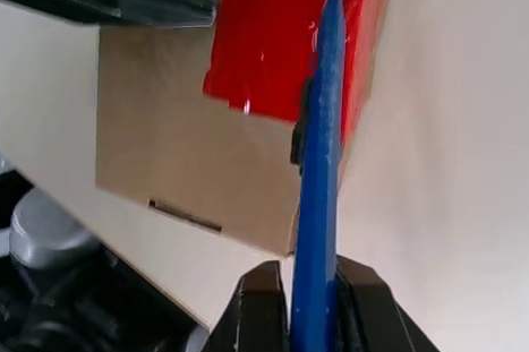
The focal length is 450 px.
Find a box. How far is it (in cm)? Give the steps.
Position in the image: (207, 164)
Edges: (197, 225), (201, 28)
Apparent span = √((201 - 197)² + (225 - 28)²) = 197 px
Actual span ≈ 7.0 cm
Distance from the camera = focal length · actual span / apparent span = 450 · 7.0 / 197 = 16.0 cm
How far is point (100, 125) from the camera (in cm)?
17.6
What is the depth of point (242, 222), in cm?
16.6
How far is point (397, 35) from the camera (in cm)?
19.1
